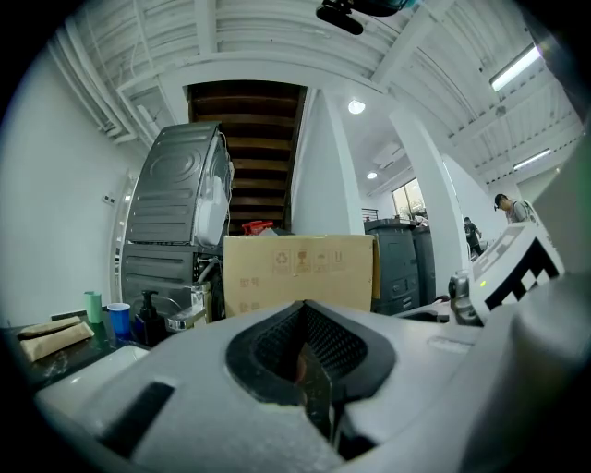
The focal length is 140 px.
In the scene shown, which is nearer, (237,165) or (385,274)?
(385,274)

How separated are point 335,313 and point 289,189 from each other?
2.00 metres

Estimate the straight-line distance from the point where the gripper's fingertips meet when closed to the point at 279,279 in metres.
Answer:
0.29

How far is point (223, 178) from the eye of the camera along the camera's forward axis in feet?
3.13

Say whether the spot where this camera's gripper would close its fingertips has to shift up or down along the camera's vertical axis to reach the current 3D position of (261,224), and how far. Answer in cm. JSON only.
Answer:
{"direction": "up", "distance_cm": 9.7}

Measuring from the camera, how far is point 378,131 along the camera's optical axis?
3798 mm

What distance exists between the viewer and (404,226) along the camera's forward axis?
915 mm

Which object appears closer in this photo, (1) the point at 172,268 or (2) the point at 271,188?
(1) the point at 172,268

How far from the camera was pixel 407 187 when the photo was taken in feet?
19.61

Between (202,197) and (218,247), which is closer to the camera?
(202,197)

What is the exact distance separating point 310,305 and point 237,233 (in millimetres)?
2417

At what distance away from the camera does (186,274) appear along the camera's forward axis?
532 millimetres

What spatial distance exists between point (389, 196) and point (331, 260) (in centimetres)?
817.4

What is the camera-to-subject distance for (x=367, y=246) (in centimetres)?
48.1

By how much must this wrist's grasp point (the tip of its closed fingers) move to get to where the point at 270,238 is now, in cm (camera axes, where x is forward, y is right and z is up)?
(28.1, -9.5, 4.1)

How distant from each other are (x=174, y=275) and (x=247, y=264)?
485 mm

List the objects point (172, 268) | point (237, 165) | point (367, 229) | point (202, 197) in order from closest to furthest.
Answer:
point (172, 268)
point (202, 197)
point (367, 229)
point (237, 165)

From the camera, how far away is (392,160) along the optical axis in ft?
16.61

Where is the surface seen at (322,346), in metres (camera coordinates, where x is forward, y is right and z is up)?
(0.081, 0.015, -0.078)

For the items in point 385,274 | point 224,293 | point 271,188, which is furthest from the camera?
point 271,188

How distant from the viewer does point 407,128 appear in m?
0.99

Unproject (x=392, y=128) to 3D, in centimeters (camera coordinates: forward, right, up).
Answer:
(356.8, 311.8, 358.7)

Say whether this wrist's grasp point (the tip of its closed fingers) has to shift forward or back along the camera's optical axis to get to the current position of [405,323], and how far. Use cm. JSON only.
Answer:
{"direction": "back", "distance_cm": 4.7}

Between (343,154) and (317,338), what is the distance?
0.98m

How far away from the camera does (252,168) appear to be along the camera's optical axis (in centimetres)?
163.1

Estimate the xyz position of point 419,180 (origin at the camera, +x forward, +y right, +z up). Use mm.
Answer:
(996, 1073, 487)

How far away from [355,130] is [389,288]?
5.05 meters
